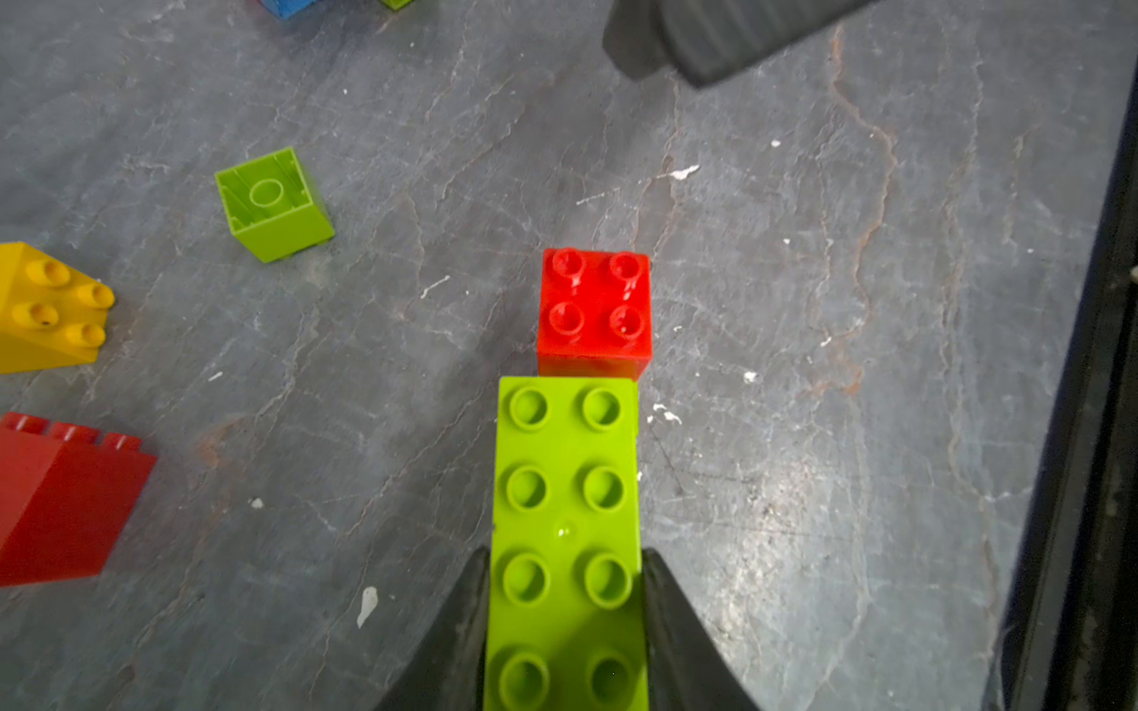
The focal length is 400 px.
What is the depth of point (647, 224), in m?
0.192
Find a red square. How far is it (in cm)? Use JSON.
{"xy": [594, 329], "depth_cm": 11.0}
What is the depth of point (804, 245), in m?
0.192
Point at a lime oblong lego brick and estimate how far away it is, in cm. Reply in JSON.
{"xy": [566, 657], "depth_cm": 7.6}
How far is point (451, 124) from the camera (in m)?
0.208
